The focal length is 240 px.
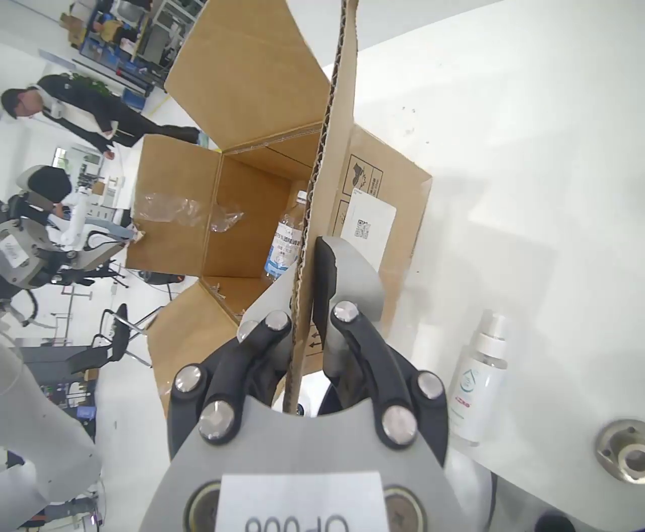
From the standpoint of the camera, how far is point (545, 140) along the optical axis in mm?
246

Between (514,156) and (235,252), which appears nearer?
(514,156)

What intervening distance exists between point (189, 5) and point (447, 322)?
5.614m

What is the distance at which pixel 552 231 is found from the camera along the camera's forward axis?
0.774 ft

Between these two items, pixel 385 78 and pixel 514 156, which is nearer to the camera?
pixel 514 156

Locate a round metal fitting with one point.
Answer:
(622, 450)

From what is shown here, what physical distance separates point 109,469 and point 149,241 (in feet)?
15.217

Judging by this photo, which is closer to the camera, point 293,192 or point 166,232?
point 166,232

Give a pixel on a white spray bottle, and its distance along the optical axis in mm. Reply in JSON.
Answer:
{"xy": [476, 383], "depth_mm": 235}

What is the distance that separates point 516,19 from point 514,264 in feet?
1.067

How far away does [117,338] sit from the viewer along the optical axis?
1.896m

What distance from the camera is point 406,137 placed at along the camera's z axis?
1.197 feet

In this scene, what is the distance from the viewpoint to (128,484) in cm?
250.7

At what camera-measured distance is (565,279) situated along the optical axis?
0.224 metres

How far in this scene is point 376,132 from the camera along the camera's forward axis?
1.329 ft

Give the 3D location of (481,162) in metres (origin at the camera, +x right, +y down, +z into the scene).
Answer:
(0.214, -0.122, 0.290)

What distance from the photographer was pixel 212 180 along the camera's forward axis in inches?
15.63

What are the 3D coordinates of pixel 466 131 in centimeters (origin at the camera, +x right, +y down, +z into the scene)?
(20.6, -17.1, 30.6)

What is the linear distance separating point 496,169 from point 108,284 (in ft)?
17.455
